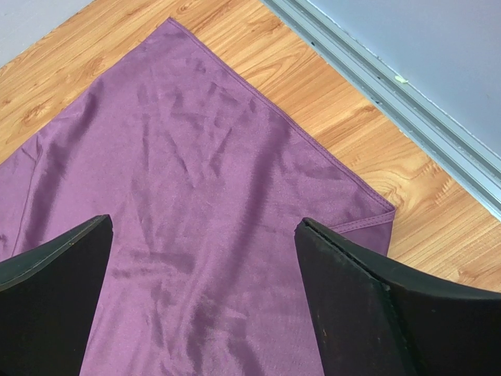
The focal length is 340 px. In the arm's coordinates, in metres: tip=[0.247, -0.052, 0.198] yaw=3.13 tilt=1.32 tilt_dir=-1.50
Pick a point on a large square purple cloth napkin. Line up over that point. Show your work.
Large square purple cloth napkin: pixel (173, 153)
Spot straight below the gripper: (266, 284)
Offset right in the image ≈ -0.097 m
Offset up in the image ≈ 0.152 m
Image right, in the arm's axes = (cos(yaw), sin(yaw)) = (cos(3.13), sin(3.13)) = (-1.000, 0.012)
Image up, in the arm's axes = (-sin(yaw), cos(yaw)) = (-0.012, -1.000)
Move = offset right * image right + offset up * image up = -0.097 * (-1.000, 0.012) + 0.152 * (-0.012, -1.000) = (0.095, -0.153) m
Goal = tip + move = (0.247, -0.052) + (0.095, -0.153) = (0.342, -0.205) m
Distance to move = sqrt(0.095^2 + (-0.153)^2) = 0.180 m
Already lined up (within 0.02 m)? 0.180 >= 0.02, so no
